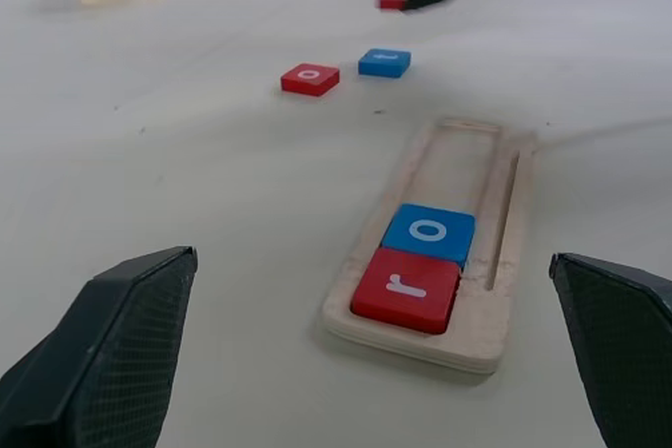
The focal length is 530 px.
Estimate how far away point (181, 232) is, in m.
0.216
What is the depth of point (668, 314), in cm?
6.9
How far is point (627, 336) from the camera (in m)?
0.077
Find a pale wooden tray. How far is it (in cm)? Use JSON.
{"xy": [469, 166], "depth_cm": 24.4}
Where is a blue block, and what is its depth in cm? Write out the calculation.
Position in the image: (440, 233)
Endpoints: (392, 221), (470, 242)
Span in the image = sqrt((470 - 392)^2 + (242 - 221)^2) = 81 px
Actual span ≈ 3.0 cm
Distance = focal length * actual span / span in the image = 530 * 3.0 / 81 = 19.6 cm
